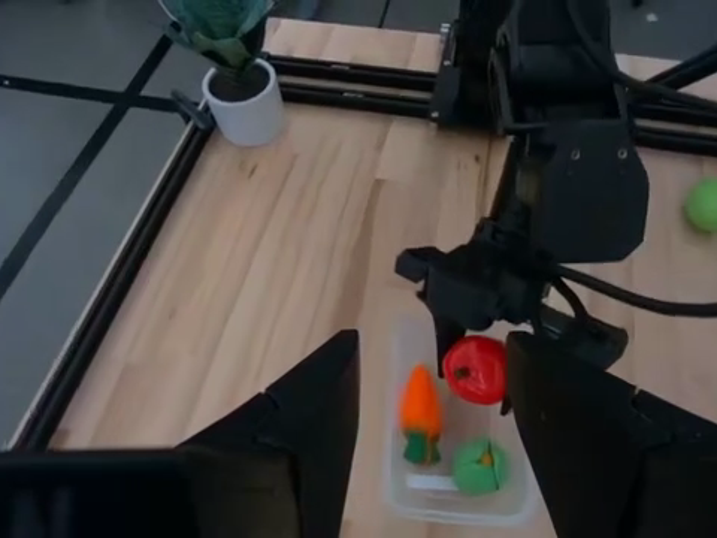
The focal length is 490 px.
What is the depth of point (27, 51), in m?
2.163
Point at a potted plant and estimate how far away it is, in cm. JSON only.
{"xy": [217, 29], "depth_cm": 54.1}
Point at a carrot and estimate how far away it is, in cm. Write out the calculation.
Pixel: (420, 413)
Edges: (421, 365), (421, 464)
Apparent size = 464 − 365 = 99 px
True size ≈ 8.9 cm
Distance = focal length × true size ÷ apparent size = 490 × 8.9 ÷ 99 = 44.1 cm
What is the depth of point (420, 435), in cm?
44.1
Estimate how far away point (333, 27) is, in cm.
78.5
